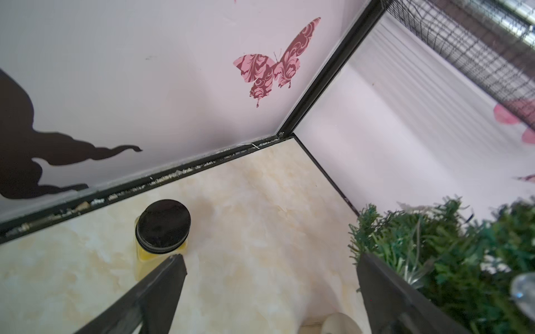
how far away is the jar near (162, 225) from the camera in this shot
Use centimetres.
16.3 cm
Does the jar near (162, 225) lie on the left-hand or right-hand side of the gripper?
left
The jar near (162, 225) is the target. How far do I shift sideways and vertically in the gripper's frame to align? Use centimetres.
left 9.3 cm / down 3.3 cm
